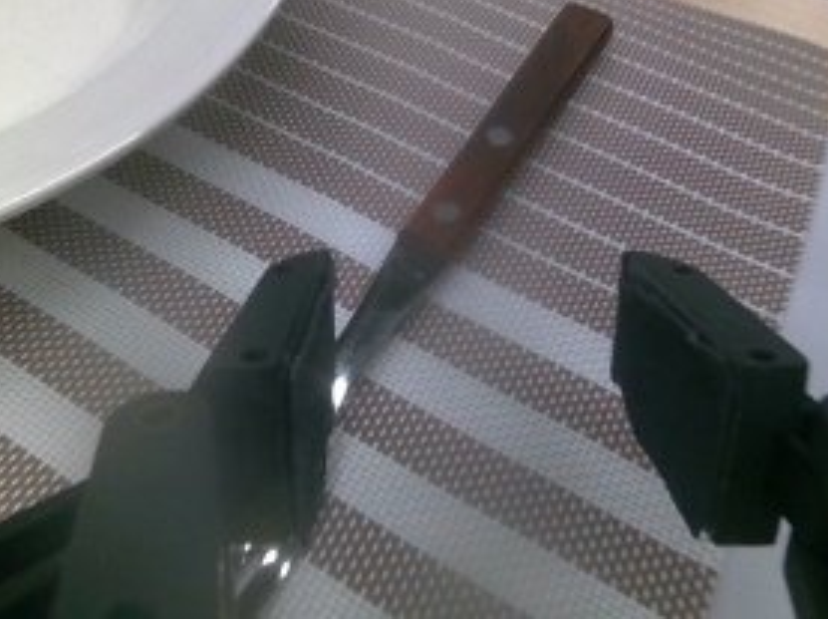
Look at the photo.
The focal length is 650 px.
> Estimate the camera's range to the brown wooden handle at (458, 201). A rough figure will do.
That's 6 in.
